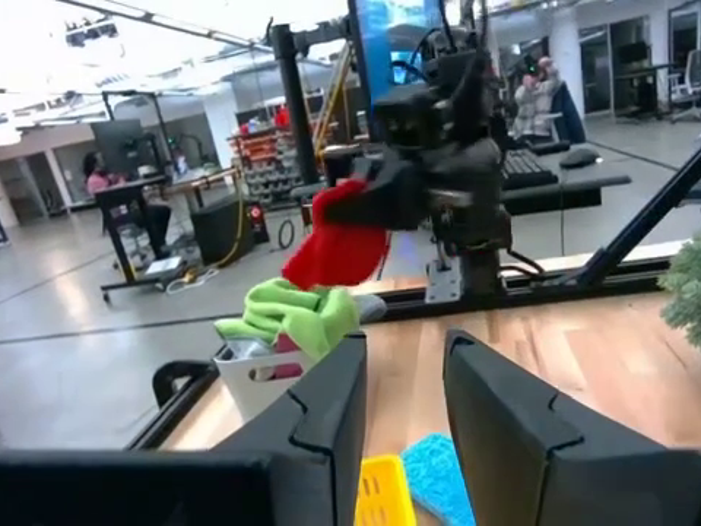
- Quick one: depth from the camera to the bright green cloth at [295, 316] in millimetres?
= 461
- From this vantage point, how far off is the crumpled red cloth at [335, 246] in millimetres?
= 396
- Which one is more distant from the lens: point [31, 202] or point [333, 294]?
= point [31, 202]
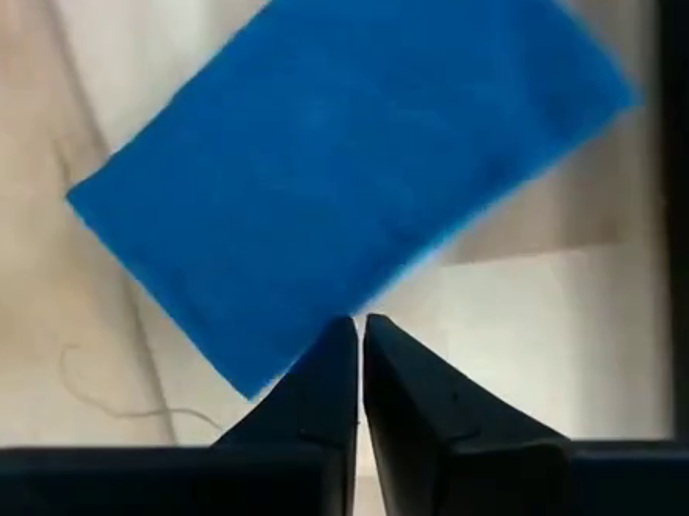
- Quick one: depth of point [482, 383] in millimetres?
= 136
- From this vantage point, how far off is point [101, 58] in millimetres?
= 120
